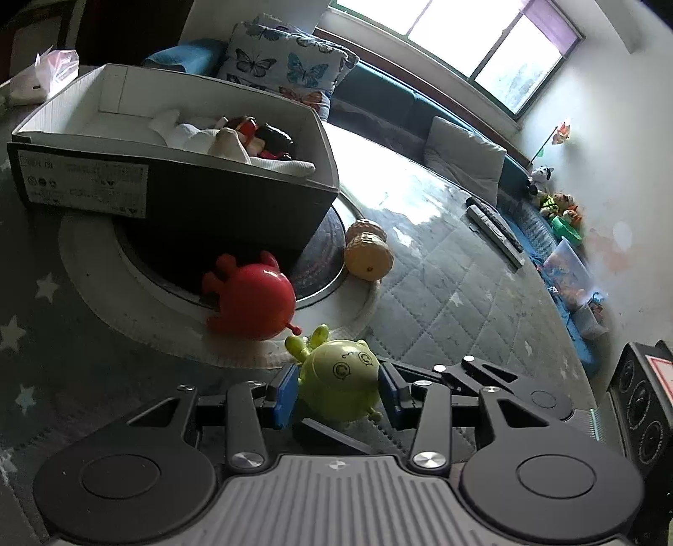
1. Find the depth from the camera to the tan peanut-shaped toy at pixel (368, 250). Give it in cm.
About 27 cm
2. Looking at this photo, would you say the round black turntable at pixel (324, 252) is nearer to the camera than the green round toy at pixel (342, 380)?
No
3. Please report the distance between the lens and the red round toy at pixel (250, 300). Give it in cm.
About 18 cm
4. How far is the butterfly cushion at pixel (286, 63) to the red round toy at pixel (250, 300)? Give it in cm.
About 152 cm
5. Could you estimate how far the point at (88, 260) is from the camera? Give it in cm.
About 17 cm
